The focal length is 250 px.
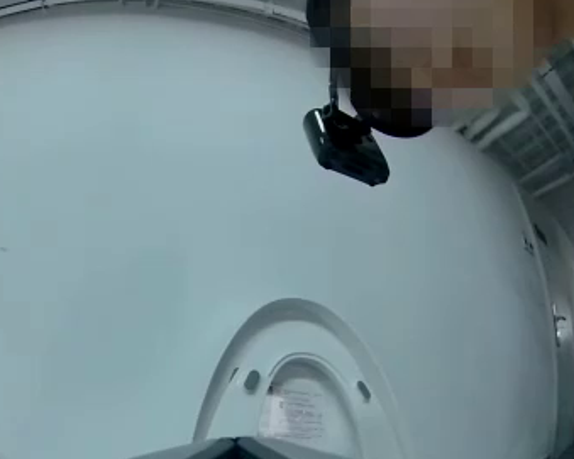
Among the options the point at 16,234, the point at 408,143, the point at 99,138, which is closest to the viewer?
the point at 16,234

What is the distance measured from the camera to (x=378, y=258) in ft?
2.513

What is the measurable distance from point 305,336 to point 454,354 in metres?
0.589

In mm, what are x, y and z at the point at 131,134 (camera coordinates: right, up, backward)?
(-420, 296, -657)

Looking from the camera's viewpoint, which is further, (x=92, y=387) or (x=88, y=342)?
(x=88, y=342)

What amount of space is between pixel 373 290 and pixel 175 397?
56.9cm

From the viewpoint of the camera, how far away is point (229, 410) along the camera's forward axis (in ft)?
1.009

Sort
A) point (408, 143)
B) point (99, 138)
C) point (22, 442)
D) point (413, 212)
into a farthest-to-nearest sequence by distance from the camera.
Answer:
point (408, 143), point (413, 212), point (99, 138), point (22, 442)

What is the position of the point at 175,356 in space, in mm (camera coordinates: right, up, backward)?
(-212, -240, -415)

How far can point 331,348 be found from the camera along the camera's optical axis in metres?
0.504

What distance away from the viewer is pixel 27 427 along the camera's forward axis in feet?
0.728

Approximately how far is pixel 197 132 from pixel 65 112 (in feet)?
1.410

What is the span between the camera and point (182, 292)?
487 mm

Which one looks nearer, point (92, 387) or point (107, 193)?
point (92, 387)

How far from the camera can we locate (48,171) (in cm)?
50.6

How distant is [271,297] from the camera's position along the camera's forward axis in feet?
1.840

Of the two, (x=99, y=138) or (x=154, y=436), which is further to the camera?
(x=99, y=138)

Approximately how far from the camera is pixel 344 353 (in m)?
0.510

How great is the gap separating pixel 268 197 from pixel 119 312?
0.472 meters

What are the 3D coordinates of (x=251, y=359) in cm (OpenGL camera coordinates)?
(-5.6, -22.4, -39.9)

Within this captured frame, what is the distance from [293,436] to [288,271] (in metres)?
0.364

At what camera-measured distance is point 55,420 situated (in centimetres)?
25.5

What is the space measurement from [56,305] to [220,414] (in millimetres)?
403
